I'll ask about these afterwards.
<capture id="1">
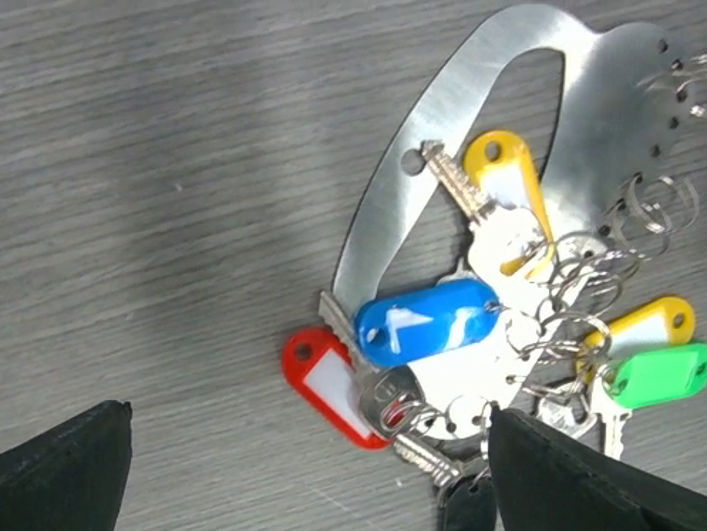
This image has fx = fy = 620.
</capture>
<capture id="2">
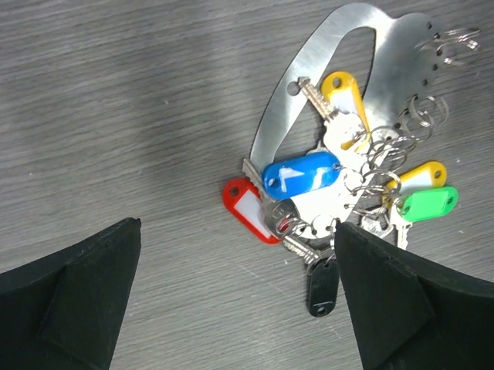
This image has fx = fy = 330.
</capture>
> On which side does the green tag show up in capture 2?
right
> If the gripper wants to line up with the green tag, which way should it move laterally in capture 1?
right
